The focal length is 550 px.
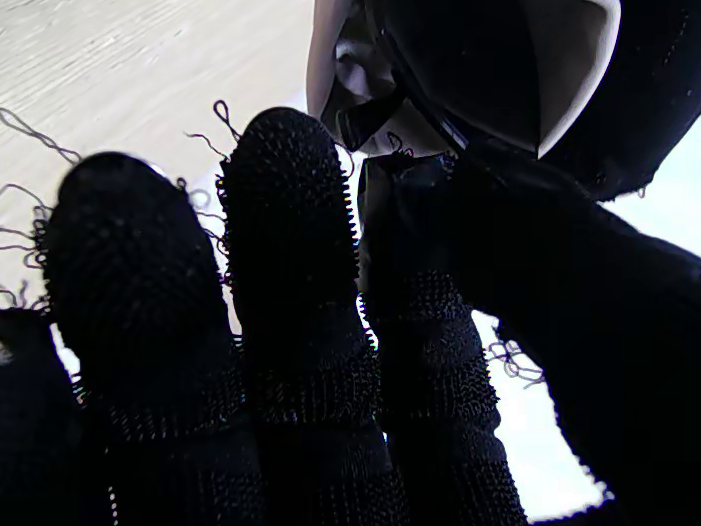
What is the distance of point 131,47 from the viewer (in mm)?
309

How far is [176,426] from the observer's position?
0.08 meters

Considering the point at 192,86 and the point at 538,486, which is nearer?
the point at 192,86

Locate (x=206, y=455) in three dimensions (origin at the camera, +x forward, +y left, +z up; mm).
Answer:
(79, 21, -28)

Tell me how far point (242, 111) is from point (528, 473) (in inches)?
16.45

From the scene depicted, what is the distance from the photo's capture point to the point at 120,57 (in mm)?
306

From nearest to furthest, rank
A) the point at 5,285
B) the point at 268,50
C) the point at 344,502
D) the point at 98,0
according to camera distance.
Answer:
the point at 344,502 → the point at 98,0 → the point at 5,285 → the point at 268,50

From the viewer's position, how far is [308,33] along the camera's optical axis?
1.792ft

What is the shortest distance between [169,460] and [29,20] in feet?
0.79

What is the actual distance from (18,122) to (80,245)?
0.825 ft

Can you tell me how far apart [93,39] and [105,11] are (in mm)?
16

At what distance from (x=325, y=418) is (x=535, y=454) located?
0.47 metres

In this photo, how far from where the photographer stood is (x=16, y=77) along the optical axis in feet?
0.82

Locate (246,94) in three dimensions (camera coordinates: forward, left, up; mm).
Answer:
(494, 96, 155)

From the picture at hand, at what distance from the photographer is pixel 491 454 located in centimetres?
10.3

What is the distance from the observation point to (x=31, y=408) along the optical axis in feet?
0.21

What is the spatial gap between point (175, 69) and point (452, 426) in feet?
1.11

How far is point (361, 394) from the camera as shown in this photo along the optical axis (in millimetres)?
94

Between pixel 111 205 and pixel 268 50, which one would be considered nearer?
pixel 111 205

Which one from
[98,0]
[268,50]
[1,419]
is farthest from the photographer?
[268,50]

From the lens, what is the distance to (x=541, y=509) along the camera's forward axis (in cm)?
48.3

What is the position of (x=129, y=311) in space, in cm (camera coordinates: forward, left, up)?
(7.0, 2.9, -0.6)

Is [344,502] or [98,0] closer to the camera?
[344,502]
